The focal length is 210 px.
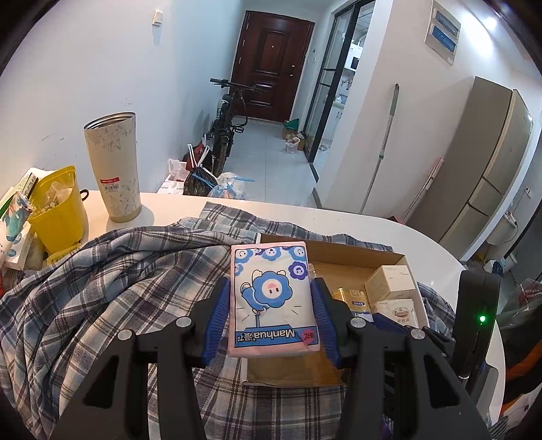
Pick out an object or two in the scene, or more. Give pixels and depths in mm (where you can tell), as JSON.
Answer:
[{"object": "tall tumbler", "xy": [113, 166], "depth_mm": 216}, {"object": "tissue pack", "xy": [273, 298], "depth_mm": 114}, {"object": "yellow cup", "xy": [59, 210]}, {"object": "cardboard box", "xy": [356, 252], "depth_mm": 286}, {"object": "plaid shirt", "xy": [112, 288], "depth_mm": 175}, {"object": "white table", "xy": [390, 227], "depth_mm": 437}]

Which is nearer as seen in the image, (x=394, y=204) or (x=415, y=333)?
(x=415, y=333)

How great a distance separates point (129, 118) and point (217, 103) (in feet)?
9.704

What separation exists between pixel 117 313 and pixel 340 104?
296.8 centimetres

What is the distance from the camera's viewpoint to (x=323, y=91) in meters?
2.054

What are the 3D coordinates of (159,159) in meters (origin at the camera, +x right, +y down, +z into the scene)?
(-0.751, -0.468, 1.207)

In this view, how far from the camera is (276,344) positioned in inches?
3.96

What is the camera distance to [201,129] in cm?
209.2

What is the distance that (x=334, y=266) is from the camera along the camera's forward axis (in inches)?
11.68

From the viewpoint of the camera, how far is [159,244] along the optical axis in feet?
0.743

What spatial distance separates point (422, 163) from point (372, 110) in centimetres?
67.0

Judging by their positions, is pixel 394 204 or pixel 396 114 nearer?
pixel 396 114

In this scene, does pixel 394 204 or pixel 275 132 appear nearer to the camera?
pixel 394 204

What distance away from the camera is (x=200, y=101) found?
1.769m

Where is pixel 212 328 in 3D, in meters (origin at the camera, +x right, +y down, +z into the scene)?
(-0.024, 0.042, 0.078)

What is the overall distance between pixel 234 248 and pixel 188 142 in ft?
6.538

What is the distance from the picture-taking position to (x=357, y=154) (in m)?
1.301

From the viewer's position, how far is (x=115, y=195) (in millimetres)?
244
